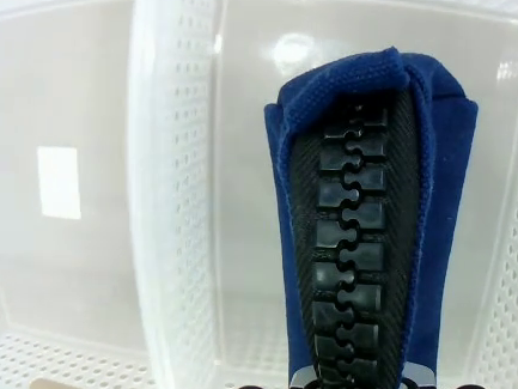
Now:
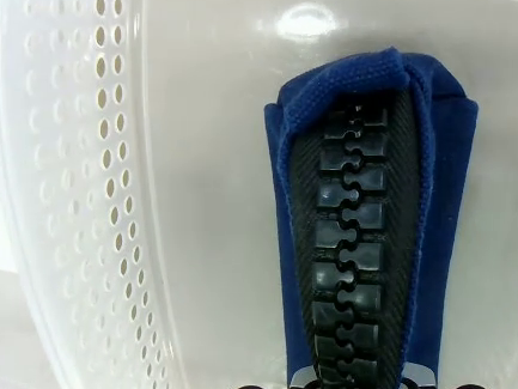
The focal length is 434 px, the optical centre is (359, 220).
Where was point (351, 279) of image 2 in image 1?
moved
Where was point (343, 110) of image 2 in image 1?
on the gripper
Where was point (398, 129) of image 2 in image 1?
on the gripper
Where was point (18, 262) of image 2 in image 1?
[139, 168]
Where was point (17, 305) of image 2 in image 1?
[70, 253]
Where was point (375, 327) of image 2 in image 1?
on the gripper
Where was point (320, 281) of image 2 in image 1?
on the gripper
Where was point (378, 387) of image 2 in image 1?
on the gripper
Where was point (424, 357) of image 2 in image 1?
on the gripper
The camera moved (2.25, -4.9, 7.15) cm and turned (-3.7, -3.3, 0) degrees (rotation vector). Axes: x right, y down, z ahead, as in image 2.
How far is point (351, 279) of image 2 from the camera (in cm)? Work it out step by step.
Same point in image 1: it moved, so can't triangulate
Estimated depth ≈ 8.1 cm
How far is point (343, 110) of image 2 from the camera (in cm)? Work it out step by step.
Same point in image 1: it moves with the camera, so can't triangulate
Estimated depth ≈ 8.2 cm
